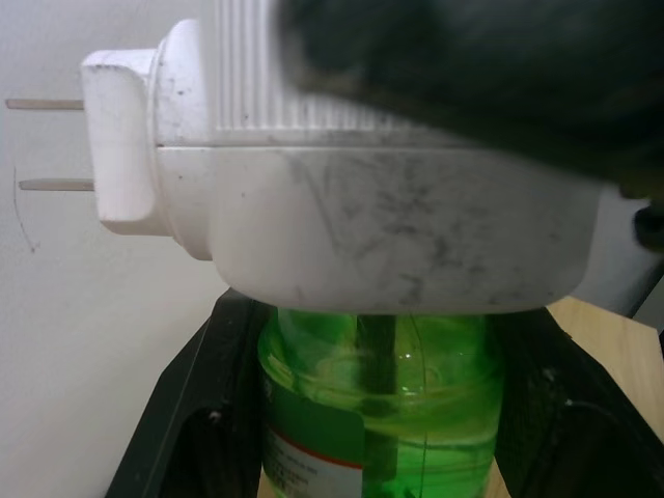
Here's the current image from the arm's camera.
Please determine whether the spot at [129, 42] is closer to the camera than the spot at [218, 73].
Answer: nope
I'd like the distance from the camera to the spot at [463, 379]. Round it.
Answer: 6 centimeters
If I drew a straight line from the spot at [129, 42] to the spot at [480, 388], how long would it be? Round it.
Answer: 34 centimeters
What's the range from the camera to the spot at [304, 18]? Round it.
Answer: 5 centimeters
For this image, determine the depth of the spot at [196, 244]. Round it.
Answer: 6 centimeters
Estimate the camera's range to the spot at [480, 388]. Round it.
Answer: 6 centimeters
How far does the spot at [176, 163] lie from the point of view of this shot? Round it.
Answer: 6 centimeters
